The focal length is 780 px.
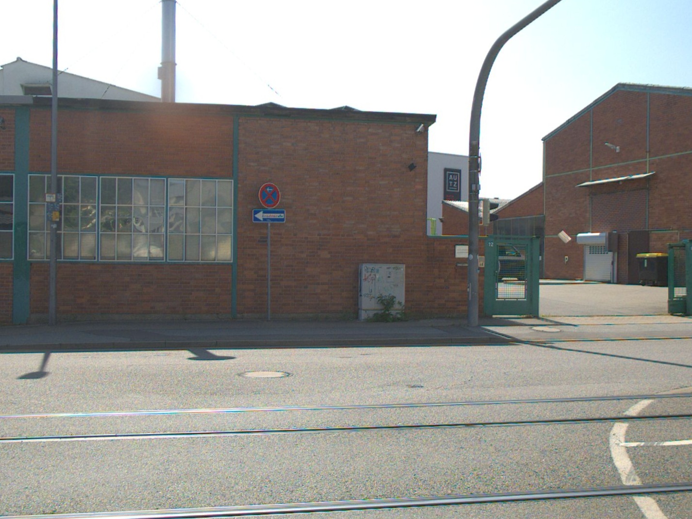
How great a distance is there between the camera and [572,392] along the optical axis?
919 centimetres

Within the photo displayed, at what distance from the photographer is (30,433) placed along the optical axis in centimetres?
676

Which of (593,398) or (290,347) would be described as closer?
(593,398)

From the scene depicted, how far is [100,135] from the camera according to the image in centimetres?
1864

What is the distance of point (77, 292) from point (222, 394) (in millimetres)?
10678

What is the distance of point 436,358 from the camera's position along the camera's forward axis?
13.4 m

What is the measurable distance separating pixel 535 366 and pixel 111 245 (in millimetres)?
11005

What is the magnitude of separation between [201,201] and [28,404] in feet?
37.0

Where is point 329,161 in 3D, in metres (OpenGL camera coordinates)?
(-0.43, 2.38, -19.94)

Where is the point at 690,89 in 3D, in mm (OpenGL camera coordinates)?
(14098, 6650, -32797)

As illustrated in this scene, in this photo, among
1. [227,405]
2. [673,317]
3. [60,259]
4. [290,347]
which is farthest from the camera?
[673,317]

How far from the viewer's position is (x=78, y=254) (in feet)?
60.9

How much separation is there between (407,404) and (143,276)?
11.9 metres

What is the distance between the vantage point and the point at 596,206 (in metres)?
38.7

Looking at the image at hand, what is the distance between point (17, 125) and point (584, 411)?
15081 millimetres

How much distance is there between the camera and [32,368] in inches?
456

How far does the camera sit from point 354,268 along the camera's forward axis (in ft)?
65.9

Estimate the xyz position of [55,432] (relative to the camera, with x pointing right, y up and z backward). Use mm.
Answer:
(-2579, -1460, -6849)

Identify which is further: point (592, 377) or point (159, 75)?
point (159, 75)

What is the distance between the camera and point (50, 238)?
18380 mm

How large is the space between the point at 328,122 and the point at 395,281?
4.20 metres

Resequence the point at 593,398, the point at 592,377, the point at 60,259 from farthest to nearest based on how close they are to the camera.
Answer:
the point at 60,259
the point at 592,377
the point at 593,398

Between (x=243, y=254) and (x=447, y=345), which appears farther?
(x=243, y=254)
